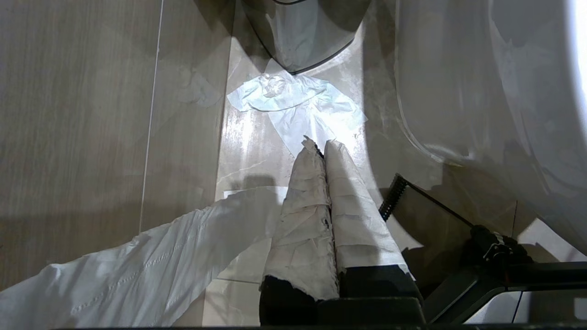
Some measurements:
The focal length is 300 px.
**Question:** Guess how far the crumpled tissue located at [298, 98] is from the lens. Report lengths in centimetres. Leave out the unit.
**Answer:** 60.5

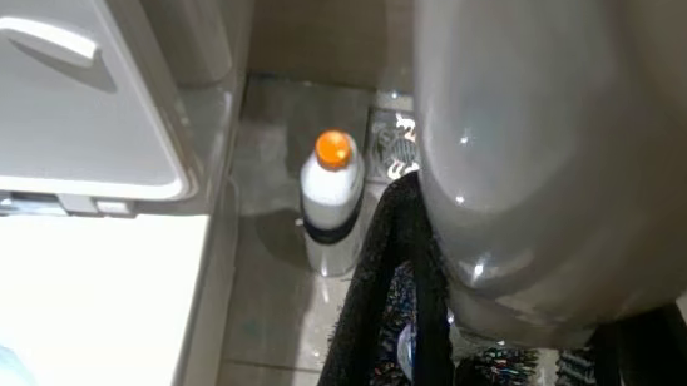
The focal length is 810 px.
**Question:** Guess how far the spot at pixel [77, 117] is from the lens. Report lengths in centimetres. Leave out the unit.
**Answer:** 46.5

